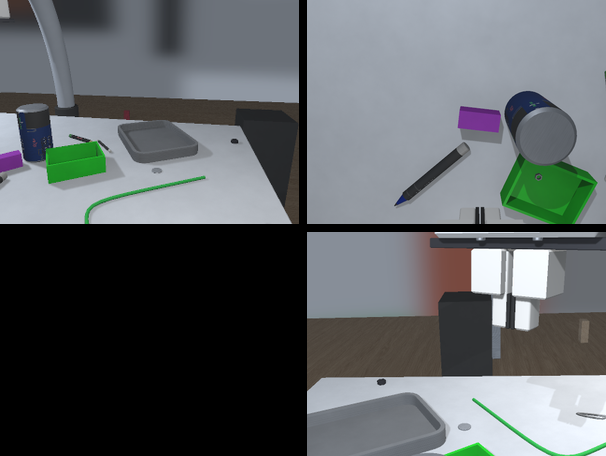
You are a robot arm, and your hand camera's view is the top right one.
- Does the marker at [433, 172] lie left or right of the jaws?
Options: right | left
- left
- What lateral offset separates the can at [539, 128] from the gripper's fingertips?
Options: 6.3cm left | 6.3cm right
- 6.3cm right
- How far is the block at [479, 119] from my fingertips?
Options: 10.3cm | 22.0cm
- 22.0cm
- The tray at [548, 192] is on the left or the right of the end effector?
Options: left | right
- right
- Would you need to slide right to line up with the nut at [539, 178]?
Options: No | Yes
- Yes
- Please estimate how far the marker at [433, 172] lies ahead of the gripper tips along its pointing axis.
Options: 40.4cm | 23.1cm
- 23.1cm
